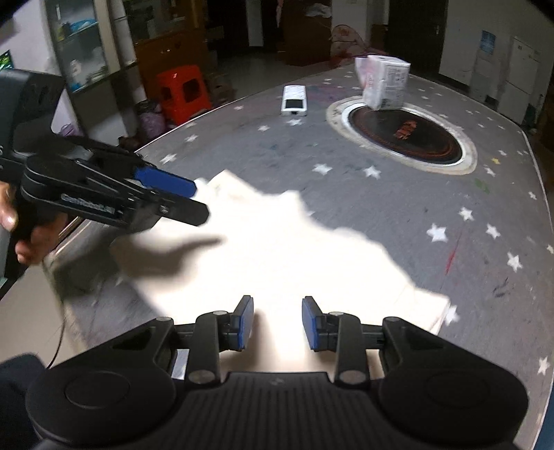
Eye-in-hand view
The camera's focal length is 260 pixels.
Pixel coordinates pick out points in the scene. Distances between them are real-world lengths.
The distance separating point (441, 237) and point (136, 165) is roughly 32.4 cm.
The depth offset of point (441, 237) relative to point (399, 314) is 7.7 cm.
The camera's distance to point (262, 28) comes out to 347.3 cm.
The depth gap between point (96, 341) and the farther point (319, 57) is 305.5 cm.
The distance between the lens and point (136, 165) is 20.3 cm.
The z-distance from the camera to point (129, 320) is 20.3 cm.
